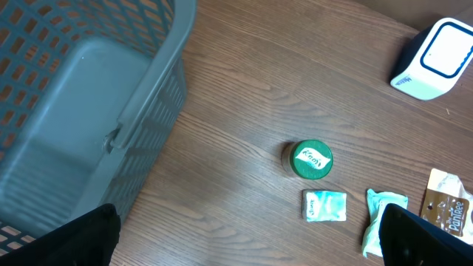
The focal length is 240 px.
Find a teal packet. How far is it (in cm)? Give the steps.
Pixel: (324, 203)
Edge pixels: (303, 205), (345, 205)
Span in pixels = 345 - 303 = 42 px
Actual span ≈ 7.7 cm
Distance = focal length * actual span / span in pixels = 240 * 7.7 / 42 = 44.0 cm
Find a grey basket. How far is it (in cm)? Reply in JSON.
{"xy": [92, 82], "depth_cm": 44.5}
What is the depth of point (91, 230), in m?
0.076
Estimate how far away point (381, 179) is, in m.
0.473
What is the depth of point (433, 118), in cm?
49.1
